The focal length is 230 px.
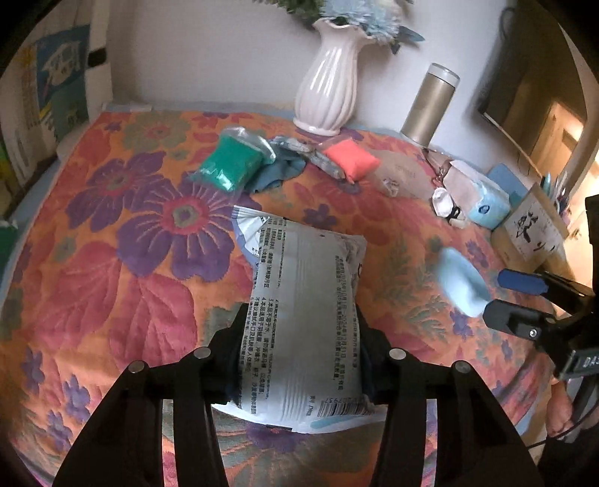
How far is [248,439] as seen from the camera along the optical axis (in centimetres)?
8.3

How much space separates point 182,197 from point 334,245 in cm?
13.2

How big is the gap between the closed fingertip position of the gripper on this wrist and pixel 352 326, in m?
0.047

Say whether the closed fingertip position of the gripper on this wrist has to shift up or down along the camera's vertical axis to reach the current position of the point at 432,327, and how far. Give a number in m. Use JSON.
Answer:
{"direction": "down", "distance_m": 0.024}

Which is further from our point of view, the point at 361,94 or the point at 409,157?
the point at 361,94

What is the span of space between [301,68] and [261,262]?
1.255ft

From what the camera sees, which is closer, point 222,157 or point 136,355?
point 136,355

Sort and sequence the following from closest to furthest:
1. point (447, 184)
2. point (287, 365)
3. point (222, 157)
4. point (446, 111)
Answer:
point (287, 365) < point (222, 157) < point (447, 184) < point (446, 111)

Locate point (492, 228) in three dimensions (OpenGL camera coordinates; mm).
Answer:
(314, 36, -269)

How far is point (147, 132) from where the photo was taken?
21.8 centimetres

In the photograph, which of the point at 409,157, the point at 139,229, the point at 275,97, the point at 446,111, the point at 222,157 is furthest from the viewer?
the point at 446,111

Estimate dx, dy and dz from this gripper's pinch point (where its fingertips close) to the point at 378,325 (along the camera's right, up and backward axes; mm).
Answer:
(54, -15, -10)

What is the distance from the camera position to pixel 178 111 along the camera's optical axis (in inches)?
10.09

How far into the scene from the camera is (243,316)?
0.094 m

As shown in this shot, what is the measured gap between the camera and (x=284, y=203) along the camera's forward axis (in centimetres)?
19.1

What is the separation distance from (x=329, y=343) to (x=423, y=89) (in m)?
0.507

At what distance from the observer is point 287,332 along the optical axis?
8.3cm

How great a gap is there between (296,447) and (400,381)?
0.070 m

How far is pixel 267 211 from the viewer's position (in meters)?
0.180

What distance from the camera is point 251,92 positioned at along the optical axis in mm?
329

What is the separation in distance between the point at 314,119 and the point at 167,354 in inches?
12.15

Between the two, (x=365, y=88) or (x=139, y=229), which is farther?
(x=365, y=88)

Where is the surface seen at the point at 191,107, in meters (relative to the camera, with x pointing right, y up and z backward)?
(-0.161, 0.217, -0.275)

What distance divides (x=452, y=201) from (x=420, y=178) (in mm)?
71

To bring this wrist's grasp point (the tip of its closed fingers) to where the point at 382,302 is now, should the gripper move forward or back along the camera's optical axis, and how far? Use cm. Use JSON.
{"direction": "forward", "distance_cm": 2.2}

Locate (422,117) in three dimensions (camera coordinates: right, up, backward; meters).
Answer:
(0.261, 0.278, -0.371)

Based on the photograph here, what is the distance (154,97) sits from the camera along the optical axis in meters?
0.280
